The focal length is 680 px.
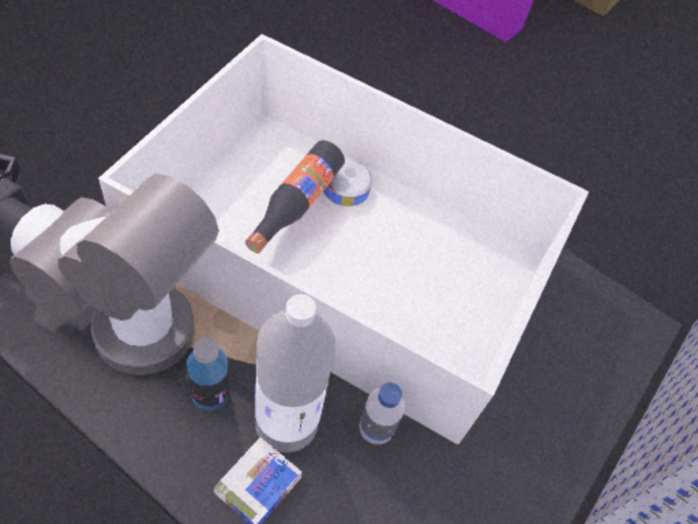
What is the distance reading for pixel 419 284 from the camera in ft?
3.650

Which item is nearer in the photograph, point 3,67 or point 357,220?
point 357,220

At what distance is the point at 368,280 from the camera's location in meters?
1.105

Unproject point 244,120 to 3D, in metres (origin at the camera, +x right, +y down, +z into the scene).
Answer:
(-0.189, -0.257, 1.247)

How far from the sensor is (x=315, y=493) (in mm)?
903

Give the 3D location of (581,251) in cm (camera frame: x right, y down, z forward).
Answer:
(81.9, -3.6, 238.3)

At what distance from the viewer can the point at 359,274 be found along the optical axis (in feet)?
3.638

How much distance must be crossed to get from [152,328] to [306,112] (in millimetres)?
507

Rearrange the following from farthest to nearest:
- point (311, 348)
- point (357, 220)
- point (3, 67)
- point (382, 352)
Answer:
point (3, 67) > point (357, 220) > point (382, 352) > point (311, 348)

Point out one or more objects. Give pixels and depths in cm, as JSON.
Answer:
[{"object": "box", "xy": [258, 483], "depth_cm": 87.5}, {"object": "can", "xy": [349, 186], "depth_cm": 116.9}, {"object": "bottle", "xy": [207, 374], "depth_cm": 86.9}]

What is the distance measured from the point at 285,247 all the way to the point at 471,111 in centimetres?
181.3

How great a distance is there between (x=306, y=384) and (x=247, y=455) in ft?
0.654

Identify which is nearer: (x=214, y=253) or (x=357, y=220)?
(x=214, y=253)

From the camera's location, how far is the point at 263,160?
122.6cm

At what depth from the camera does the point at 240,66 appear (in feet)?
3.723

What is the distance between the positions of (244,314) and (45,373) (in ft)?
0.927

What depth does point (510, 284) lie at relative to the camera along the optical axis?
1.135m

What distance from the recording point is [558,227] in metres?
1.119
